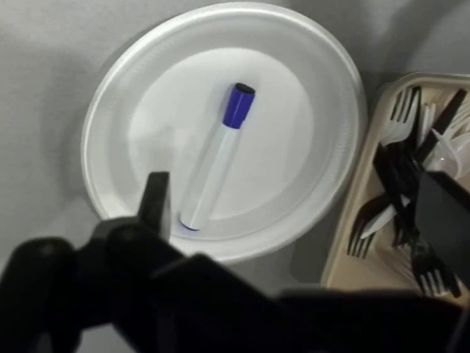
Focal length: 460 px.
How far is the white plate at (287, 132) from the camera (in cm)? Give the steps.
Physical size ≈ 21.4 cm
Edges: (103, 76), (348, 175)
Size in pixels = √((348 − 103)² + (175 − 76)²) = 264 px
Distance = focal length × physical size ÷ size in pixels = 460 × 21.4 ÷ 264 = 37.3 cm
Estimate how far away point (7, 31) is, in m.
0.31
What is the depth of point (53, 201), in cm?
37.1
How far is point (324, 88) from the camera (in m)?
0.35
